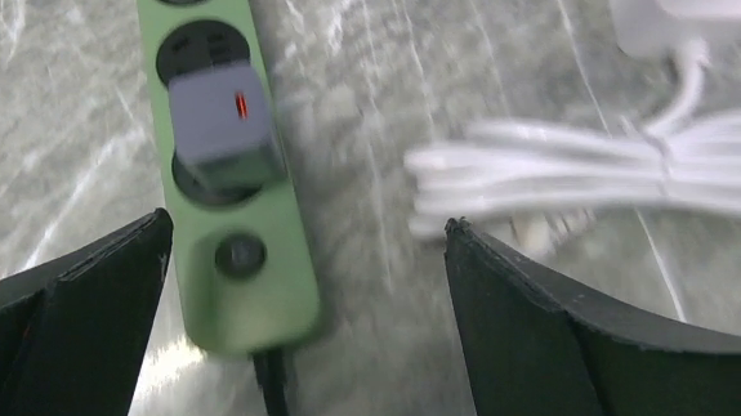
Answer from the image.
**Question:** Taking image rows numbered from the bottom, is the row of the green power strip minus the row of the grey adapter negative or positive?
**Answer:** negative

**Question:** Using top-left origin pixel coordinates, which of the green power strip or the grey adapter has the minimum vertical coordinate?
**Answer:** the grey adapter

